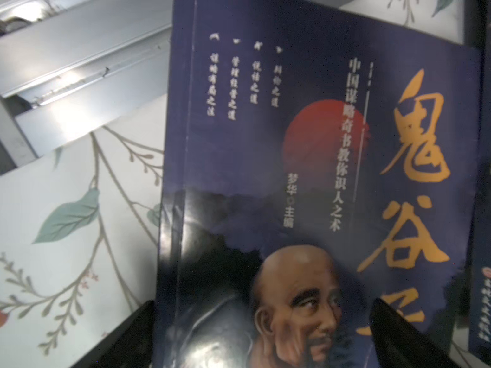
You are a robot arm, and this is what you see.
Shift the hand to face the book at [323, 122]: how much over and up or down in cm? Answer in JSON. Positive means left and up.

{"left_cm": -2.5, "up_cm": 7.2}

Does the TCP fall short of the book at [323, 122] after 1.7 cm along its heading? Answer in JSON.

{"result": true}

